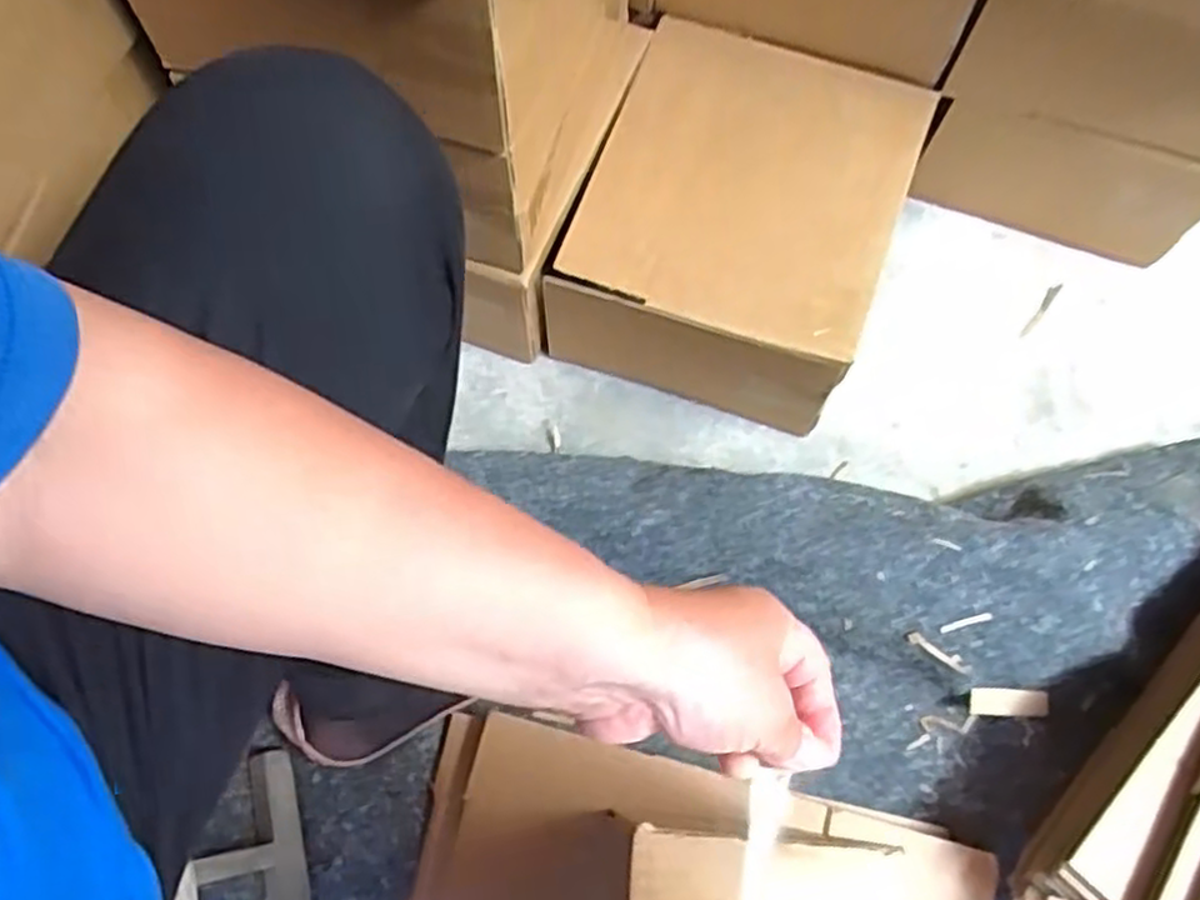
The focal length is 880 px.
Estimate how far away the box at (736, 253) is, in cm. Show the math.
Edges: (784, 48), (670, 393)
Physical span ≈ 29.4 cm
Span in pixels = √((784 - 670)² + (393 - 48)²) = 363 px
Distance from the camera = focal length · physical span / span in pixels = 880 · 29.4 / 363 = 71.3 cm
